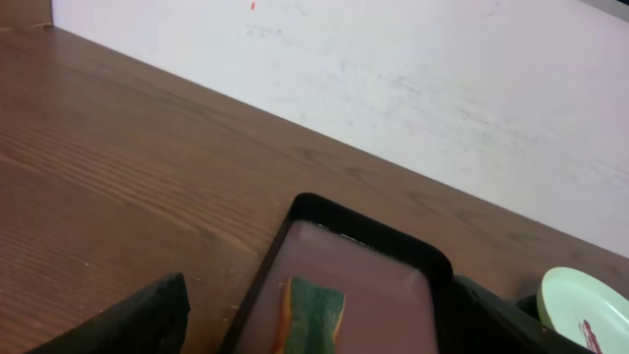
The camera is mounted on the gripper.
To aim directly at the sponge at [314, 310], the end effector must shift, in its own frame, down.
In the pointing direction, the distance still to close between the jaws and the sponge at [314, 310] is 4in.
